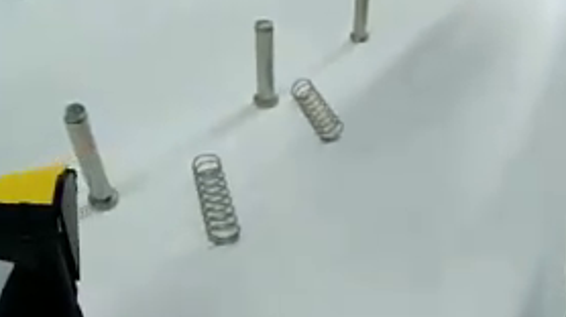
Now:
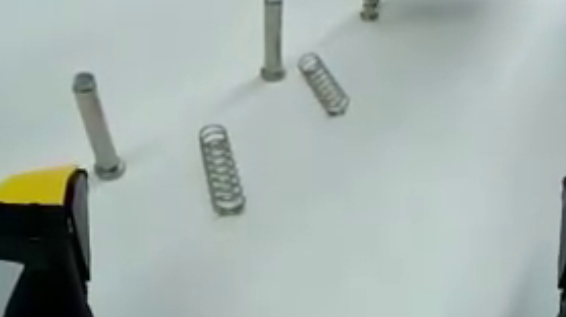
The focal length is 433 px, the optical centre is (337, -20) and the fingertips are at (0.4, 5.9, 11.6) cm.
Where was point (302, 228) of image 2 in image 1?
[298, 255]
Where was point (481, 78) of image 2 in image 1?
[478, 100]
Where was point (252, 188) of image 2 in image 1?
[246, 216]
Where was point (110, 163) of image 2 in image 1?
[104, 194]
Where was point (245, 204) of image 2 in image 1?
[240, 233]
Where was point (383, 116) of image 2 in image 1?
[380, 142]
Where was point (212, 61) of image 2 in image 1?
[204, 90]
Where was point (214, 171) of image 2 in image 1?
[209, 200]
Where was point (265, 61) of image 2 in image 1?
[258, 88]
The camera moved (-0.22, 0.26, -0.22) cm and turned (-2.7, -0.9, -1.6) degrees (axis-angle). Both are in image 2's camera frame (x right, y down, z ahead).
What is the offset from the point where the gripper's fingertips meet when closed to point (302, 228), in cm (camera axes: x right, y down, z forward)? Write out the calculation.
Same point in image 1: (298, 255)
Lens distortion: too large to triangulate
Depth by eye ≈ 17.1 cm
Right of the camera ≈ -1.6 cm
Down from the camera ≈ 11.1 cm
Offset = (right, down, depth) − fingertips = (-1.6, 11.1, 17.1) − (0.4, 5.9, 11.6) = (-2.0, 5.2, 5.5) cm
Between the fingers? no
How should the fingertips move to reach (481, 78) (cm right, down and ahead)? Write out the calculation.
Same point in image 1: (478, 100)
Lens distortion: too large to triangulate
Depth by eye ≈ 29.6 cm
Right of the camera ≈ 10.5 cm
Down from the camera ≈ 7.1 cm
Offset = (right, down, depth) − fingertips = (10.5, 7.1, 29.6) − (0.4, 5.9, 11.6) = (10.1, 1.2, 18.0) cm
Between the fingers? no
